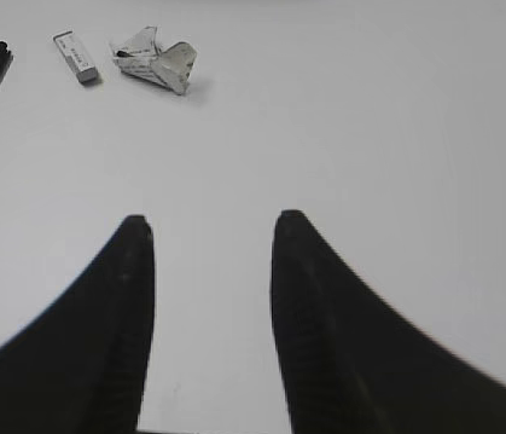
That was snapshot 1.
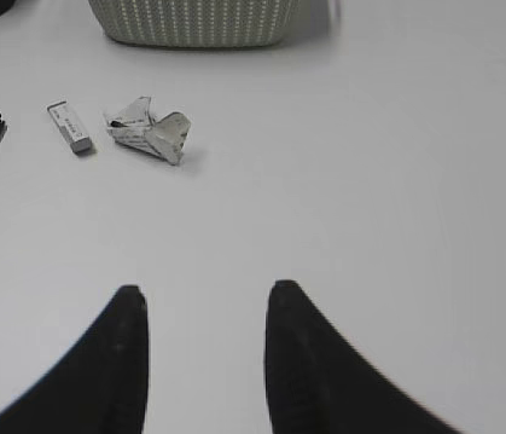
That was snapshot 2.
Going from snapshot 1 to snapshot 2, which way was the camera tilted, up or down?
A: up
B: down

A

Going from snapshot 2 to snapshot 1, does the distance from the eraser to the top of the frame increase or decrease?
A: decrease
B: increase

A

